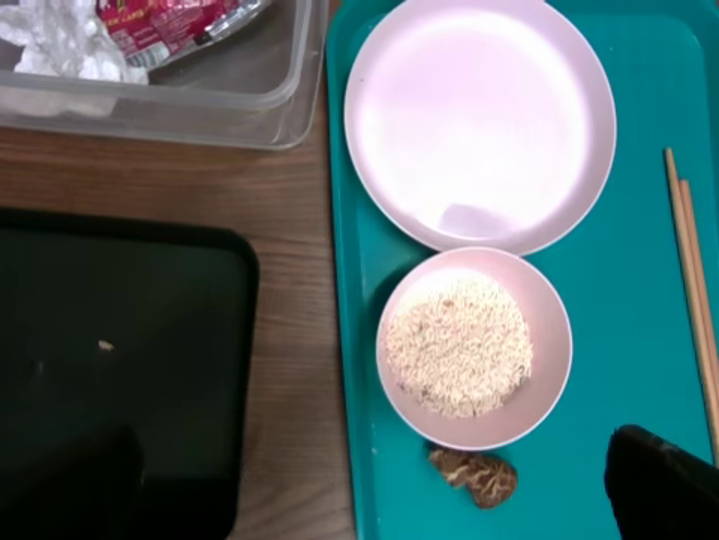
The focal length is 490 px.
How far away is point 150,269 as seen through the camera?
315 mm

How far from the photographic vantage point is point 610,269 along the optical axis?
0.349 m

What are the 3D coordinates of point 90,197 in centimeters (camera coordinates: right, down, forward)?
(-17.2, -4.6, 31.6)

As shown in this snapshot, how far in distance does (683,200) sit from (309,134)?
0.279 meters

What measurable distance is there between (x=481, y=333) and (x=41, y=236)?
287mm

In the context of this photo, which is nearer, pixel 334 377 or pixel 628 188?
pixel 334 377

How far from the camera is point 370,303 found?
1.080ft

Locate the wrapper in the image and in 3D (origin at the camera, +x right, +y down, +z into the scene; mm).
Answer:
(173, 23), at (-109, -144, 288)

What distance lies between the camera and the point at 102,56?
27.1 cm

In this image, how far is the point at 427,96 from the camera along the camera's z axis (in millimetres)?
335

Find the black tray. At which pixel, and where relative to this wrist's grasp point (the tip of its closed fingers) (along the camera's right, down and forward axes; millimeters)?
(60, 374), offset (-189, 31, 213)

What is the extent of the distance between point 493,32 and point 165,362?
31.6 centimetres

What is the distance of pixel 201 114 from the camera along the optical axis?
0.264m

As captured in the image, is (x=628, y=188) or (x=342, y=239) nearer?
(x=342, y=239)

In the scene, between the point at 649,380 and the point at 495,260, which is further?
the point at 649,380

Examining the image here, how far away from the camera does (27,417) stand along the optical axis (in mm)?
305

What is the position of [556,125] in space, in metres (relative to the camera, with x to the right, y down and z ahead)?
(0.141, -0.104, 0.344)

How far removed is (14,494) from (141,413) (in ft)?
0.888

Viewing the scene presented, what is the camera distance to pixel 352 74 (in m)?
0.314
